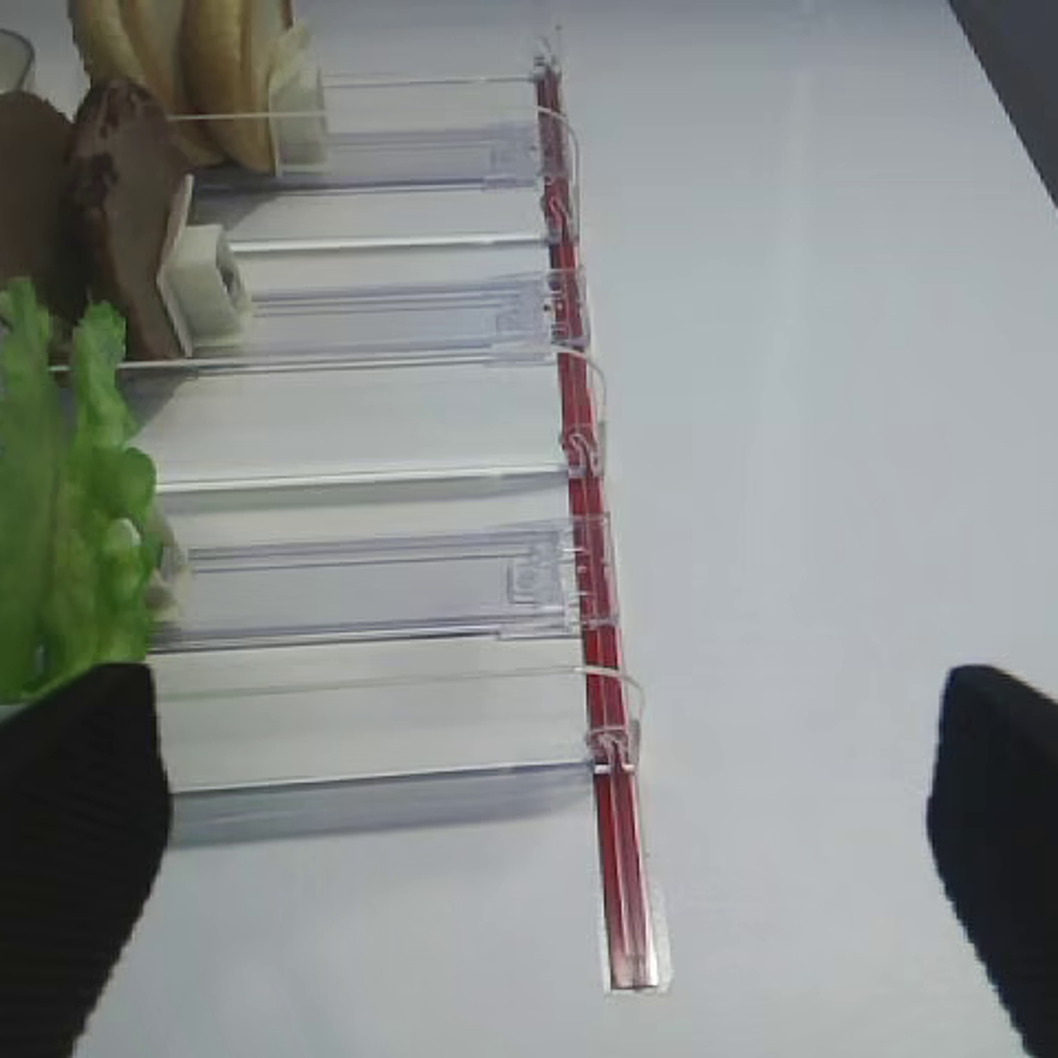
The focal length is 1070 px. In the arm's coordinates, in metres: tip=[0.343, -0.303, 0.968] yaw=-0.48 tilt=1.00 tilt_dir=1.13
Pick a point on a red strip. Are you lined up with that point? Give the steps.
Red strip: at (618, 794)
Spot straight below the gripper: (595, 1009)
Error right in the image ≈ 0.007 m
Error up in the image ≈ 0.053 m
Image right, in the arm's axes = (cos(yaw), sin(yaw)) = (cos(-0.48), sin(-0.48)) = (0.887, -0.462)
Image up, in the arm's axes = (-sin(yaw), cos(yaw)) = (0.462, 0.887)
Move = error right × image right + error up × image up = 0.007 × (0.887, -0.462) + 0.053 × (0.462, 0.887) = (0.031, 0.044) m
Target = tip + move = (0.343, -0.303) + (0.031, 0.044) = (0.374, -0.259) m
Length of the move = √(0.031² + 0.044²) = 0.054 m
Lined up (within 0.02 m)? 0.054 ≥ 0.02, so no
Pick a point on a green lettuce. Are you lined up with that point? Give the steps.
Green lettuce: at (49, 583)
Spot straight below the gripper: (595, 1009)
Error right in the image ≈ -0.126 m
Error up in the image ≈ 0.081 m
Image right, in the arm's axes = (cos(yaw), sin(yaw)) = (cos(-0.48), sin(-0.48)) = (0.887, -0.462)
Image up, in the arm's axes = (-sin(yaw), cos(yaw)) = (0.462, 0.887)
Move = error right × image right + error up × image up = -0.126 × (0.887, -0.462) + 0.081 × (0.462, 0.887) = (-0.074, 0.130) m
Target = tip + move = (0.343, -0.303) + (-0.074, 0.130) = (0.269, -0.173) m
Length of the move = √((-0.074)² + 0.130²) = 0.150 m
Lined up (within 0.02 m)? 0.150 ≥ 0.02, so no
